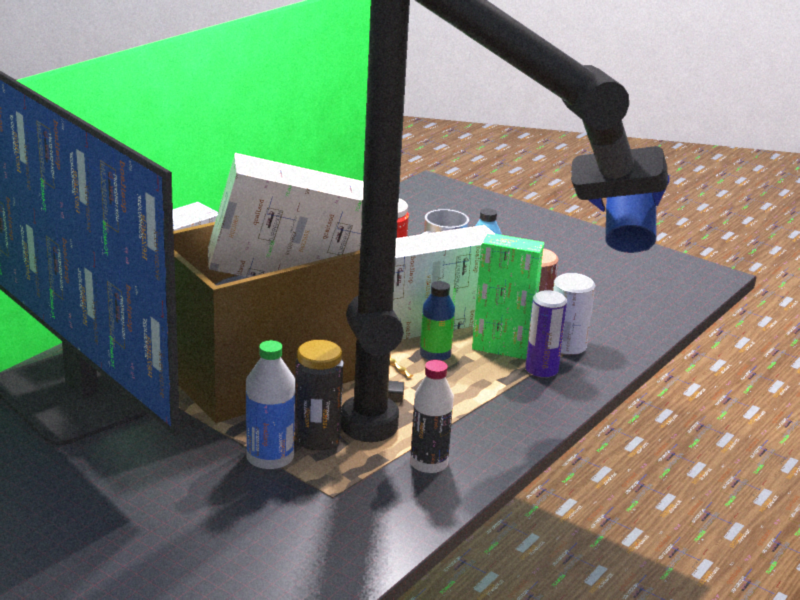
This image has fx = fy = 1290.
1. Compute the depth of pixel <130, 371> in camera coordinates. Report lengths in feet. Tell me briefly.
I'd say 6 feet.
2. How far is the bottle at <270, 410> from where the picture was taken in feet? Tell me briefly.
About 6 feet.
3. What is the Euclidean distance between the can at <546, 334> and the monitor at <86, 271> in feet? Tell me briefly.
approx 2 feet
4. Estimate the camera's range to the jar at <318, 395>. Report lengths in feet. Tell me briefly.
Roughly 6 feet from the viewpoint.
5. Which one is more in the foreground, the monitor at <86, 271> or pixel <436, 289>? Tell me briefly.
The monitor at <86, 271>.
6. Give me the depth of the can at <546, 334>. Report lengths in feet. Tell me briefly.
7 feet, roughly.
